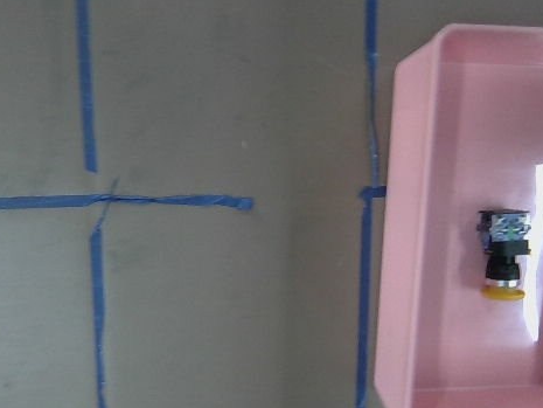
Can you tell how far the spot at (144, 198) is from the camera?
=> 45.6 centimetres.
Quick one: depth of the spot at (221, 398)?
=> 48.5 centimetres.
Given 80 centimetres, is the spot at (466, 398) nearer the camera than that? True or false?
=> True.
